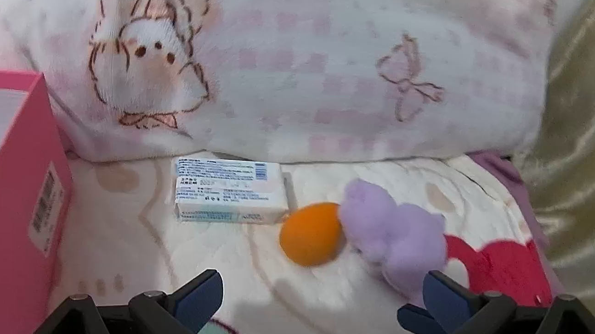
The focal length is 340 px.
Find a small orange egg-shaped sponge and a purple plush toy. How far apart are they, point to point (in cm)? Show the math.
Small orange egg-shaped sponge: pixel (311, 232), depth ≈ 22.8 cm
Purple plush toy: pixel (403, 239), depth ≈ 24.4 cm
Offset across the image ≈ 6.7 cm
Depth offset = 24.4 − 22.8 = 1.6 cm
Distance = √(offset across the image² + depth offset²) = √(6.7² + 1.6²) = 6.9 cm
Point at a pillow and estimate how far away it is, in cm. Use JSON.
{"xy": [275, 36], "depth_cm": 22.8}
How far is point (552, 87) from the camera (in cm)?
58.5
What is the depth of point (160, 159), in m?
0.24
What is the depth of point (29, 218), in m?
0.14
